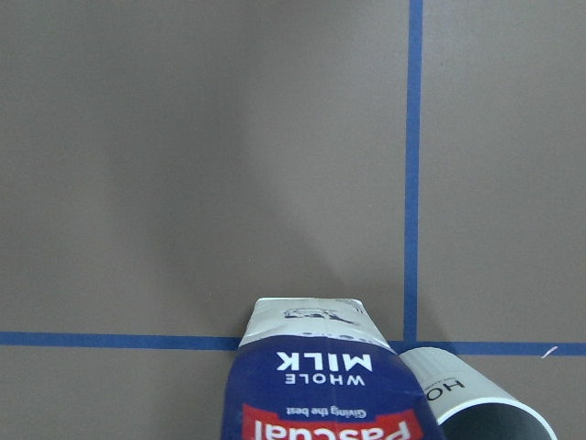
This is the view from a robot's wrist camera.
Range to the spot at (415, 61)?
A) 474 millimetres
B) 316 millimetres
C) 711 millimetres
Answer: B
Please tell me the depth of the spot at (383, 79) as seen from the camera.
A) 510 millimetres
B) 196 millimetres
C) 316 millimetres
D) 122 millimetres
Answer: C
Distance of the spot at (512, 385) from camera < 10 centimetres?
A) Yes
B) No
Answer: B
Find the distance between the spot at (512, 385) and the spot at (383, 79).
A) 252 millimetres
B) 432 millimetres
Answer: A
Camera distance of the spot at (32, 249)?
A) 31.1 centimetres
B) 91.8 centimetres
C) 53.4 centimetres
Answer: A
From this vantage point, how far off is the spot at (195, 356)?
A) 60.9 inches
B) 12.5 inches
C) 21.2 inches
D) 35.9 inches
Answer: B
